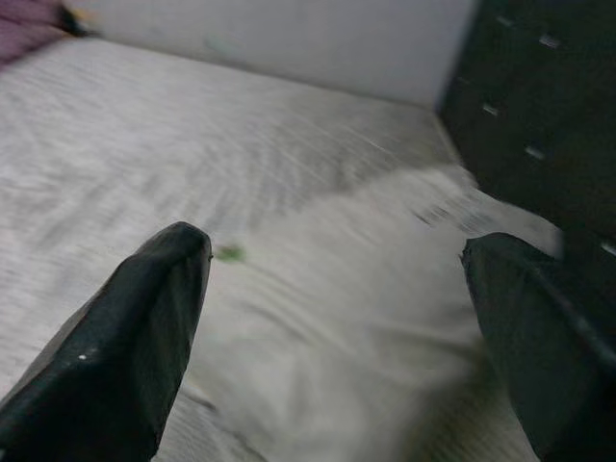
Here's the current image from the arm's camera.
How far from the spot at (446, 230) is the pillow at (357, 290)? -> 0.166 meters
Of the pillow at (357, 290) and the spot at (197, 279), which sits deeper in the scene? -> the pillow at (357, 290)
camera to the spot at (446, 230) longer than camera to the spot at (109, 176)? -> no
